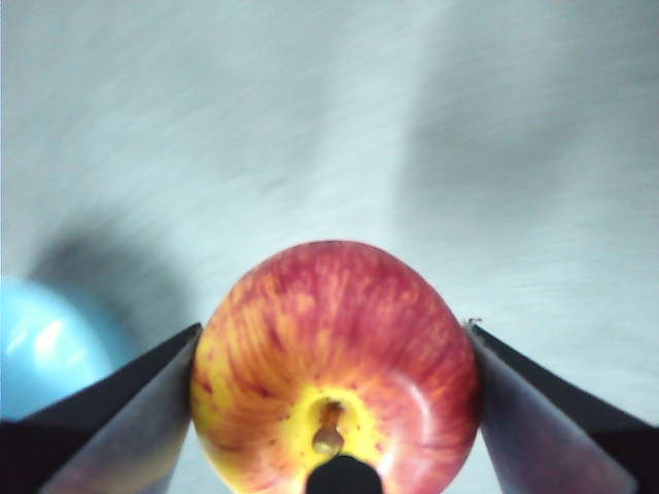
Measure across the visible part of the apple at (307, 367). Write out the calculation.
Actual size ~ 6.6 cm
Opposite edges: (193, 367), (476, 367)
Apparent size = 476 - 193 = 283 px
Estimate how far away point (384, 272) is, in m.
0.107
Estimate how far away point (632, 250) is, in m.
0.234
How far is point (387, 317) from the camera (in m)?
0.100
